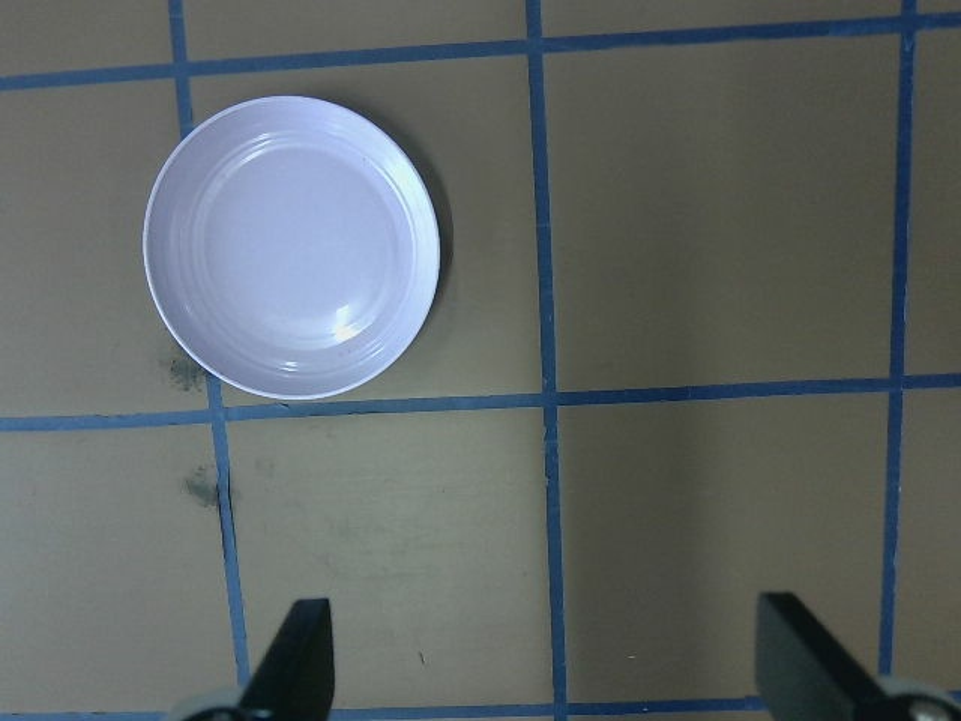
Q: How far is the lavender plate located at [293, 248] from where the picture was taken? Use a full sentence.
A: The camera sees the lavender plate located at [293, 248] at a depth of 19.0 in.
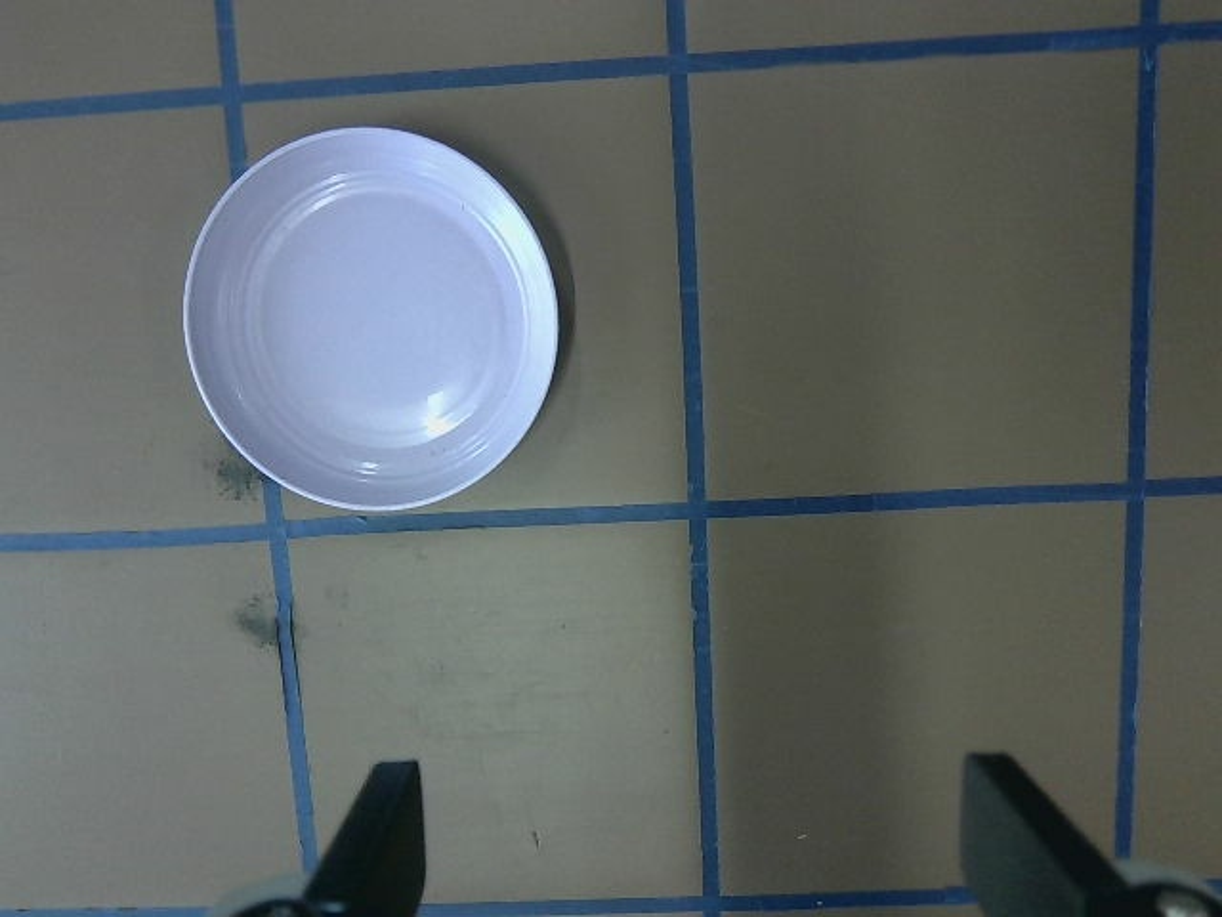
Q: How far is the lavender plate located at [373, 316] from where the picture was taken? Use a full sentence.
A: The camera sees the lavender plate located at [373, 316] at a depth of 19.1 in.
